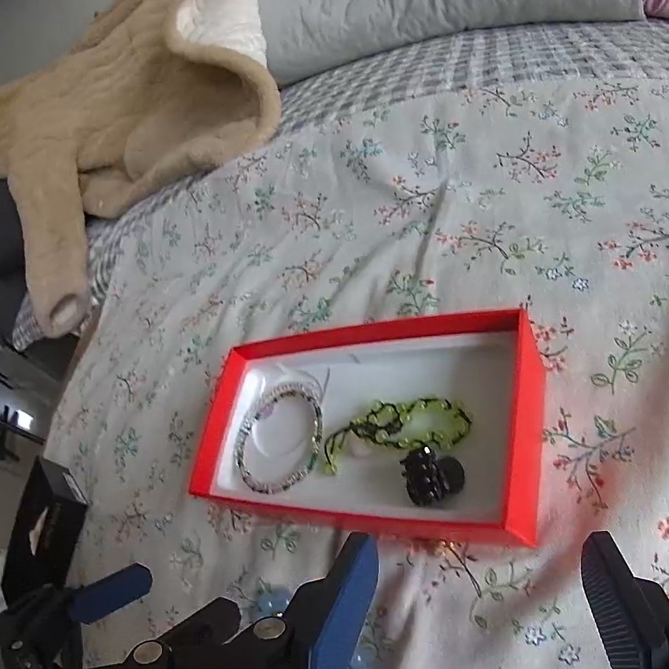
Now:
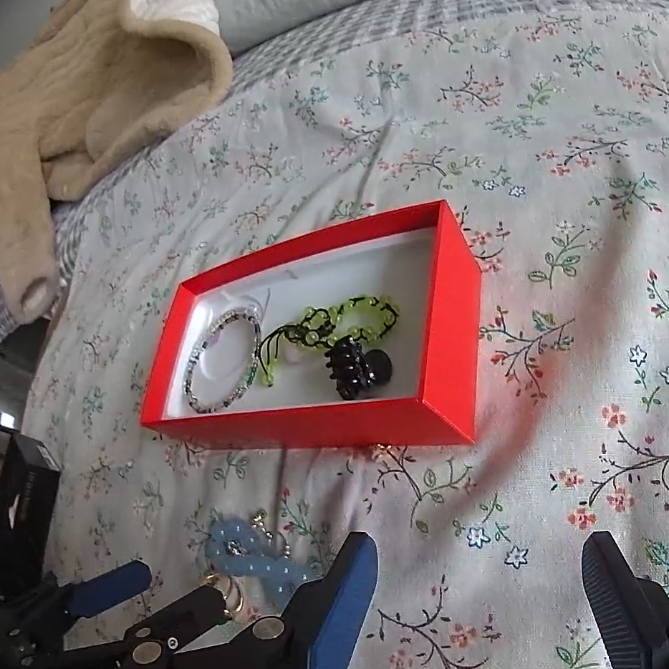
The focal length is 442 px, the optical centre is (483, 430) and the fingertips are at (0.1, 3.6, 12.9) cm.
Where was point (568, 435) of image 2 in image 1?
[625, 545]
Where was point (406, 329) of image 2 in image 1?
[480, 439]
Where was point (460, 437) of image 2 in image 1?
[523, 543]
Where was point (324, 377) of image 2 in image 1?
[395, 481]
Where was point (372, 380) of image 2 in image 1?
[446, 490]
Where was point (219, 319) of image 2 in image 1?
[273, 391]
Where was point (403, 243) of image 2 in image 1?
[475, 345]
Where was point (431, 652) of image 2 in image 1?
out of view
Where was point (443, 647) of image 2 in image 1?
out of view
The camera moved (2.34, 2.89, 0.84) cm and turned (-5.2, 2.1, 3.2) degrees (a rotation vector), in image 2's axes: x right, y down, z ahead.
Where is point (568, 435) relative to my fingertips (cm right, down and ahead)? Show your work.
In image 1: (625, 545)
Lens distortion: too large to triangulate
Depth ≈ 18.2 cm
Right of the camera = (x - centre x) * depth / focal length = (568 - 483) * 18.2 / 442 = 3.5 cm
Down from the camera = (y - centre y) * depth / focal length = (435 - 430) * 18.2 / 442 = 0.2 cm
Offset = (right, down, depth) - fingertips = (3.5, 0.2, 18.2) - (0.1, 3.6, 12.9) = (3.4, -3.4, 5.3) cm
Between the fingers? no
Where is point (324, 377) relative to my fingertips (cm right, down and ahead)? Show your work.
In image 1: (395, 481)
Lens distortion: small
With the camera's turn undone = (395, 481) rotated by (5.2, -2.1, -3.2) degrees = (381, 446)
Shift in y = 446 - 377 = 69 px
Pixels from centre = 446 - 430 = 16 px
Depth = (focal length * move down - pixels from centre * move ahead) / shift = (442 * 2.89 - 16 * 0.84) / 69 = (1277.38 - 13.44) / 69 = 1263.94 / 69 = 18.3 cm
Right of the camera ≈ -6.9 cm
Down from the camera ≈ -2.3 cm
Offset = (right, down, depth) - fingertips = (-6.9, -2.3, 18.3) - (0.1, 3.6, 12.9) = (-7.0, -5.9, 5.4) cm
Between the fingers? no
